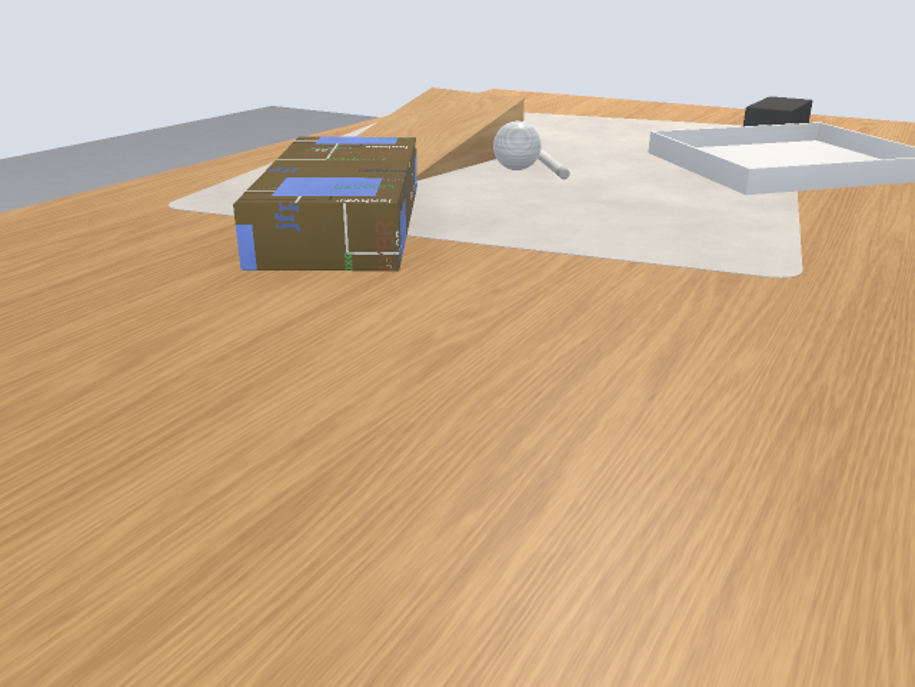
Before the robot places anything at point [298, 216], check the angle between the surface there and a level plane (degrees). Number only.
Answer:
90
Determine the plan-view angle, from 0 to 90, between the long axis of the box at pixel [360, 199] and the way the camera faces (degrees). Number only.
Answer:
0
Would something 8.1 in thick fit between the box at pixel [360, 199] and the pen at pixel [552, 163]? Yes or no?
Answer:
No
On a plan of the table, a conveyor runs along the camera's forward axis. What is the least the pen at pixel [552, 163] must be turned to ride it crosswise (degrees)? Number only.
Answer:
81
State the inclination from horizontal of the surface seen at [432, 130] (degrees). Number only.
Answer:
17
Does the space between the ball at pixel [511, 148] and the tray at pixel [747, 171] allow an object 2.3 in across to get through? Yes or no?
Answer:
Yes
